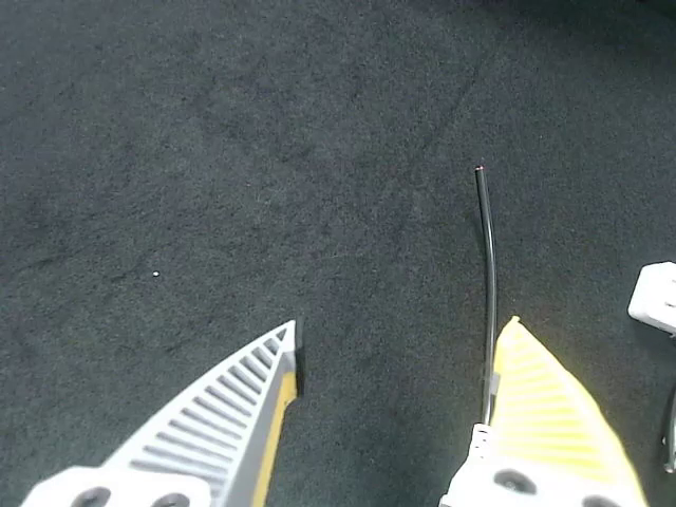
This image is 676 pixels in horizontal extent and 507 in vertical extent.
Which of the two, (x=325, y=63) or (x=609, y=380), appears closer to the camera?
(x=609, y=380)

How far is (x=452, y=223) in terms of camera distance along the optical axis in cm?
25.2

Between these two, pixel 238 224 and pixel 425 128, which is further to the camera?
pixel 425 128

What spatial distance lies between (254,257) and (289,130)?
7.5 cm

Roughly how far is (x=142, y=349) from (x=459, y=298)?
0.148 metres

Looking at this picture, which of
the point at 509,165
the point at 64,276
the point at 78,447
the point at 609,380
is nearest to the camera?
the point at 78,447

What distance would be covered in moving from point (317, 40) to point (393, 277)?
0.494 feet

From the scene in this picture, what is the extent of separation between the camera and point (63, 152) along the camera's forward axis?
0.232 m

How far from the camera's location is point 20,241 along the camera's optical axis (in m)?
0.213

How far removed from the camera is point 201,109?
254 millimetres

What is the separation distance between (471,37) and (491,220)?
12.9 cm

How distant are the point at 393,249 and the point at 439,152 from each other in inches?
2.66

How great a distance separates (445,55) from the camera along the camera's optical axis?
0.297m

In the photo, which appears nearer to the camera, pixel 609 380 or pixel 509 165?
pixel 609 380

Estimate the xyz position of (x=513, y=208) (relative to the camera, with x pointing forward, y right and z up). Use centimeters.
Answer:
(26.2, 10.2, 2.2)

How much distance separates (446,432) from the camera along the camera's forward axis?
0.691 ft

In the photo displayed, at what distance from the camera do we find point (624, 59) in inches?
12.70

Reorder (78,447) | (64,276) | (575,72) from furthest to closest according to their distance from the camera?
(575,72) → (64,276) → (78,447)

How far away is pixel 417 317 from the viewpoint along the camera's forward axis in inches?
9.01

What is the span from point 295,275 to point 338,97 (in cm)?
10.9

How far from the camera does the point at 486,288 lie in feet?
0.789

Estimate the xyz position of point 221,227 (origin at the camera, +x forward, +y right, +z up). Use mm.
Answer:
(230, -51, 10)

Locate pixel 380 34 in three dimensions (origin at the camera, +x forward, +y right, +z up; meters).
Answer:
(0.295, 0.033, 0.131)
